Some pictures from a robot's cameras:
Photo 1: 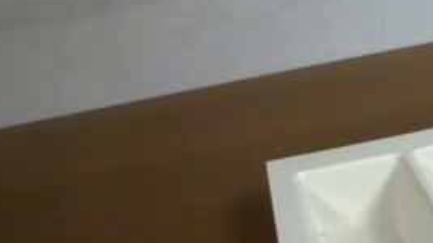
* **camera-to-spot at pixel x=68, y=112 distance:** 65.0 centimetres.
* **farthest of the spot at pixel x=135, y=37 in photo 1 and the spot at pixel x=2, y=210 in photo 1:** The spot at pixel x=135, y=37 in photo 1.
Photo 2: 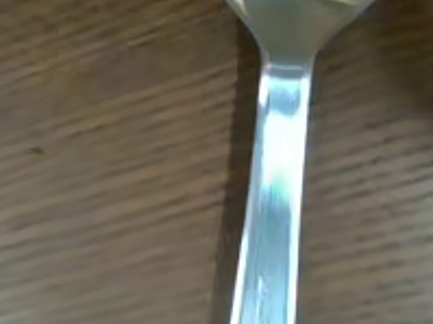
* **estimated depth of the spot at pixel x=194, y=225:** 12.7 centimetres.
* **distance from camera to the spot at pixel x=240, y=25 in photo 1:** 59.2 centimetres.
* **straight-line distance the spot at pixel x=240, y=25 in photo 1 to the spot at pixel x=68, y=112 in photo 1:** 23.4 centimetres.
